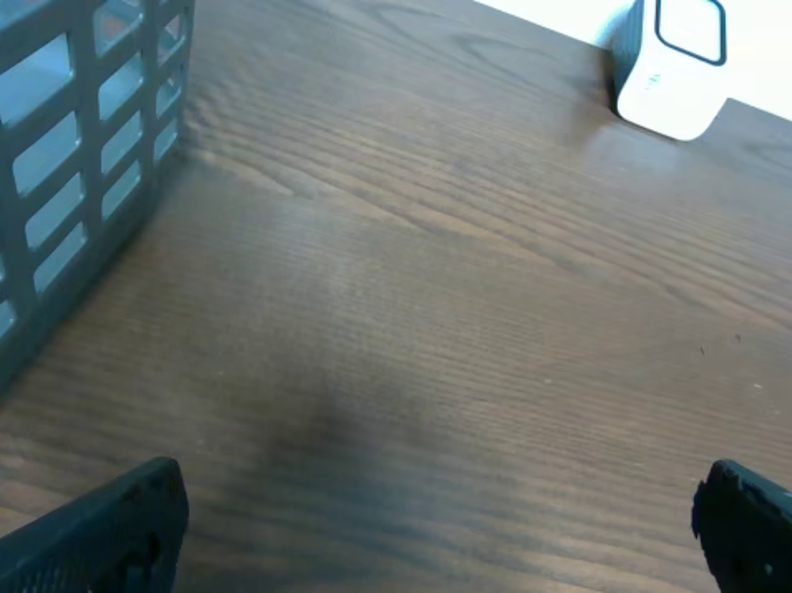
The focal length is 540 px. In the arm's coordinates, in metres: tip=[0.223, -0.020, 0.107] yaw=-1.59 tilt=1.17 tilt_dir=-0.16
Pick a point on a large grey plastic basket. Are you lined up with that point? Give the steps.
Large grey plastic basket: at (75, 63)
Spot straight below the gripper: below the image
Gap right in the image ~ -0.099 m
Gap up in the image ~ 0.101 m
Image right, in the arm's axes = (cos(yaw), sin(yaw)) = (cos(-1.59), sin(-1.59)) = (-0.019, -1.000)
Image up, in the arm's axes = (-sin(yaw), cos(yaw)) = (1.000, -0.019)
Move = gap right * image right + gap up * image up = -0.099 * (-0.019, -1.000) + 0.101 * (1.000, -0.019) = (0.103, 0.097) m
Goal = tip + move = (0.223, -0.020) + (0.103, 0.097) = (0.326, 0.077) m
Length of the move = sqrt(0.103**2 + 0.097**2) = 0.141 m
Lined up (within 0.02 m)? 0.141 >= 0.02, so no
